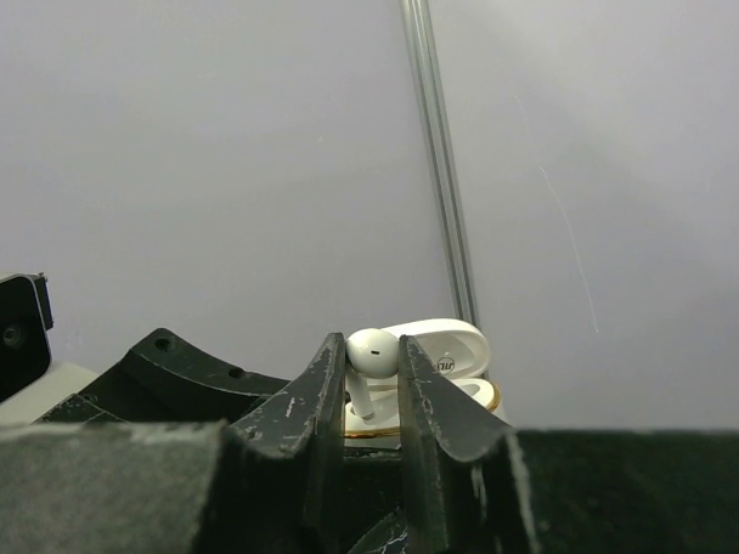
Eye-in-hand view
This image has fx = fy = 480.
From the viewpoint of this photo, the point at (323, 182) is 68.7 centimetres away.
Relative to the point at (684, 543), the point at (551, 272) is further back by 68.5 centimetres.
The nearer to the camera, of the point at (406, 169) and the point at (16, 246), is the point at (16, 246).
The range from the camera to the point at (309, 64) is 66.8 centimetres.
